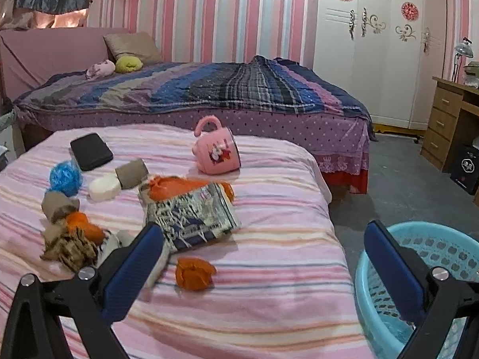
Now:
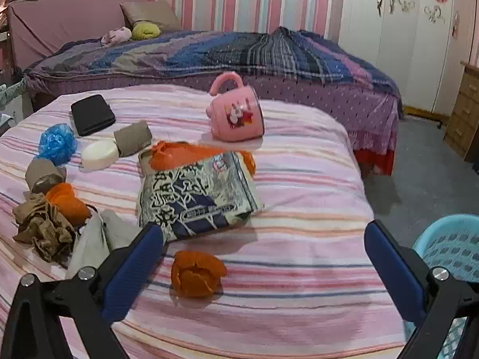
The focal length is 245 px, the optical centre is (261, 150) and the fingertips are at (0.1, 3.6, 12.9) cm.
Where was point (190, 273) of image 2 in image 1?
[190, 271]
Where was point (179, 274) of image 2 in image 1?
[182, 273]
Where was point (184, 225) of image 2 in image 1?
[182, 240]
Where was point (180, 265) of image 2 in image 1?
[182, 266]
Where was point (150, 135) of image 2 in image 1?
[146, 171]
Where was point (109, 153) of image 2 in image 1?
[113, 186]
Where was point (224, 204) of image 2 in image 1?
[211, 223]
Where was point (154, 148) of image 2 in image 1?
[151, 182]
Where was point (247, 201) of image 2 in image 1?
[228, 221]
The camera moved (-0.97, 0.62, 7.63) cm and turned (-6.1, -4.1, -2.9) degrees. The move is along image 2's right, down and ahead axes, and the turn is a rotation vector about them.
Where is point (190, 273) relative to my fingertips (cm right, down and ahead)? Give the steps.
In image 1: (190, 271)
Lens distortion: too large to triangulate
Estimated depth: about 15.0 cm
Right of the camera: about -5.0 cm
Down from the camera: about 8.6 cm
Offset = (right, down, depth) - fingertips = (-5.0, 8.6, 15.0) - (0.1, 3.6, 12.9) = (-5.1, 5.0, 2.1) cm
Would closing now pinch that exact spot? no
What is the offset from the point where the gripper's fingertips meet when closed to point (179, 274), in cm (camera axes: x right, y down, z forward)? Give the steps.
In image 1: (182, 273)
Lens distortion: too large to triangulate
Estimated depth: about 15.1 cm
Right of the camera: about -5.8 cm
Down from the camera: about 8.8 cm
Offset = (right, down, depth) - fingertips = (-5.8, 8.8, 15.1) - (0.1, 3.6, 12.9) = (-5.9, 5.2, 2.2) cm
Would closing now pinch that exact spot? no
